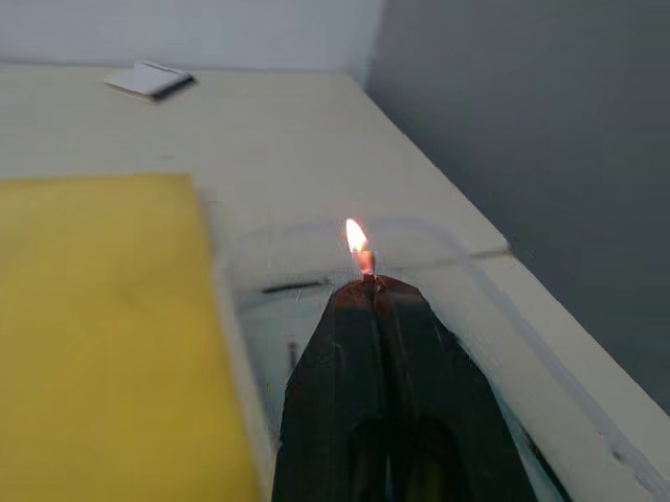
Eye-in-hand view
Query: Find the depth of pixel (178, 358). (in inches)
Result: It's about 8.1 inches away.
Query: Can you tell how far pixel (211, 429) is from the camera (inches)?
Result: Maybe 7.2 inches.
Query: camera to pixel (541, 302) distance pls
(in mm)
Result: Looks like 314 millimetres.
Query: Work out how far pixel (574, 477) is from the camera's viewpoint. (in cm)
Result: 19.3 centimetres.
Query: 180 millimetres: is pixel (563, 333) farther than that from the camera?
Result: yes
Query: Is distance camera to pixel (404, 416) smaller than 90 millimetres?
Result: yes
